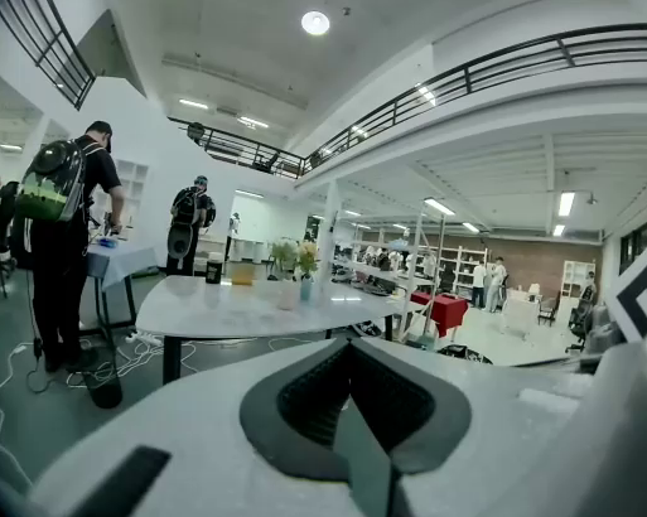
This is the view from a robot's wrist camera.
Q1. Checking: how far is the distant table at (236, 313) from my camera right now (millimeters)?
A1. 674mm

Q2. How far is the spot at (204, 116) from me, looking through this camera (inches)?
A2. 244.0in

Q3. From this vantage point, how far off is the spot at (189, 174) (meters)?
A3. 3.190m

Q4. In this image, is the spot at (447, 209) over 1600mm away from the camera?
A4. yes

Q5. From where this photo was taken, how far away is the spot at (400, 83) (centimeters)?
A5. 321.3cm

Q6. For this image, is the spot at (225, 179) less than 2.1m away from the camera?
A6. no

